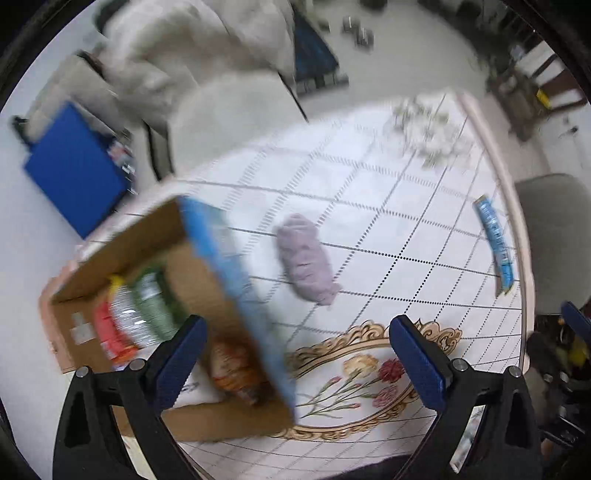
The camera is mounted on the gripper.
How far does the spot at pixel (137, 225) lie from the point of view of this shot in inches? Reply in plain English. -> The depth at the spot at pixel (137, 225) is 7.2 inches.
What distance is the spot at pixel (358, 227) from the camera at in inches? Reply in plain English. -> The depth of the spot at pixel (358, 227) is 11.3 inches.
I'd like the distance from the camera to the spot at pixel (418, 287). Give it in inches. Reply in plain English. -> The z-distance from the camera to the spot at pixel (418, 287) is 11.3 inches.
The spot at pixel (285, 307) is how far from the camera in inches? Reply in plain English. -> The estimated depth of the spot at pixel (285, 307) from the camera is 11.4 inches.
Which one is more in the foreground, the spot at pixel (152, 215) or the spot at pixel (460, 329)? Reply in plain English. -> In the depth comparison of the spot at pixel (152, 215) and the spot at pixel (460, 329), the closer one is the spot at pixel (152, 215).
